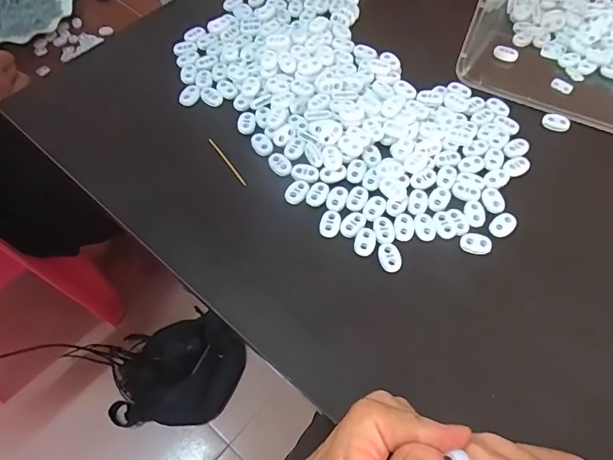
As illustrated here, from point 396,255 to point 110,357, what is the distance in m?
0.88

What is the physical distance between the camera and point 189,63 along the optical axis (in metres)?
0.44

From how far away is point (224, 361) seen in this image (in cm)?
102.2

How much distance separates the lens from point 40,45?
2.564 feet

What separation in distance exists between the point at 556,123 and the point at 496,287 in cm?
17.3

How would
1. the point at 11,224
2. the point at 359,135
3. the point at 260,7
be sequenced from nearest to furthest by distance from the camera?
the point at 359,135
the point at 260,7
the point at 11,224

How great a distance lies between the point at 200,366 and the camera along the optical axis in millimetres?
1021

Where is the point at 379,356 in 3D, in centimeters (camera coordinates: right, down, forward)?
(5.1, 8.8, 31.8)

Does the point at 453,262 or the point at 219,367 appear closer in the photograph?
the point at 453,262

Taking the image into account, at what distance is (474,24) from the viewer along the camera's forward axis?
1.281 ft

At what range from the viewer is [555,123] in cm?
40.0

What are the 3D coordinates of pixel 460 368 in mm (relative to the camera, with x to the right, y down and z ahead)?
(105, 95, 312)

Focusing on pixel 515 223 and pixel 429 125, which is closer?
pixel 515 223

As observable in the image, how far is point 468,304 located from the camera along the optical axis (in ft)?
1.07

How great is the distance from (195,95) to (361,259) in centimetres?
21.7

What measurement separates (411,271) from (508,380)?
0.315 feet

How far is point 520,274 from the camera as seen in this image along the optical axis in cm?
33.5

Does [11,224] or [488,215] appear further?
[11,224]

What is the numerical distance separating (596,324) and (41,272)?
92.9cm

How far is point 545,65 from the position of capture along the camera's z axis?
1.435 ft

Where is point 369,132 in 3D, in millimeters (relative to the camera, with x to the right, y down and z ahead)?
(53, -82, 386)

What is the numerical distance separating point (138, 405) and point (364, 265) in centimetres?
85.4

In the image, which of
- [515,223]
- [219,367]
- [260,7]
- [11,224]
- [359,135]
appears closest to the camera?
[515,223]
